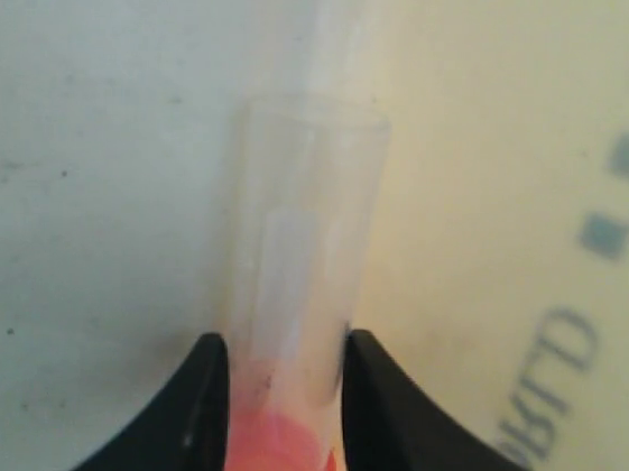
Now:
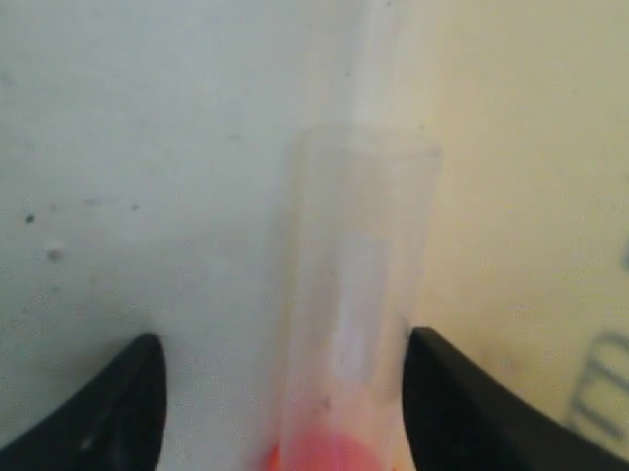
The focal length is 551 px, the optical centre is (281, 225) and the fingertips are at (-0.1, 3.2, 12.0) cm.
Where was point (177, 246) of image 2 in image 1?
[114, 218]
